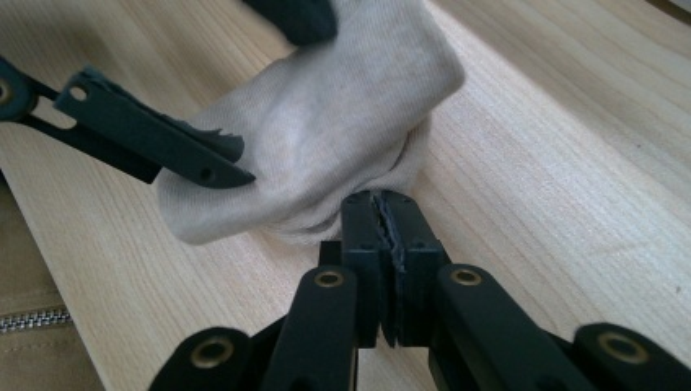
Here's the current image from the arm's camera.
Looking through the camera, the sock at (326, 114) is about 0.09 m away.
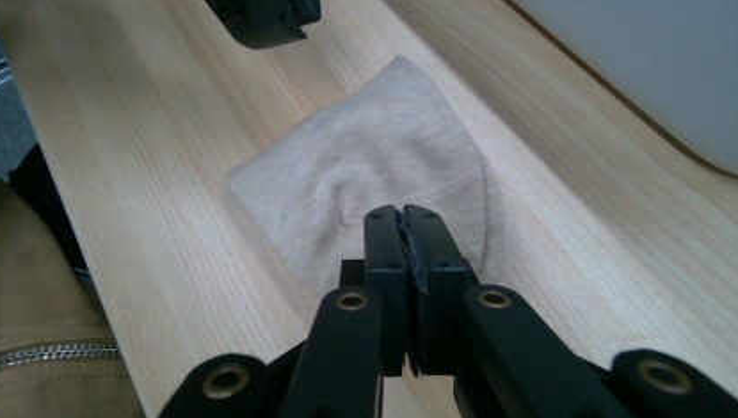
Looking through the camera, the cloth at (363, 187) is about 0.13 m away.
